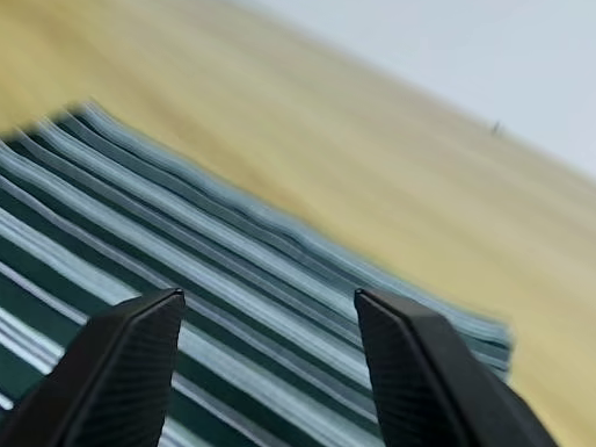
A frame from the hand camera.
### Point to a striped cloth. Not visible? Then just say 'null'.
column 40, row 266

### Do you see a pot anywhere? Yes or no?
no

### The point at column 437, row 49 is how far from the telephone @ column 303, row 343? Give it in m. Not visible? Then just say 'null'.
null

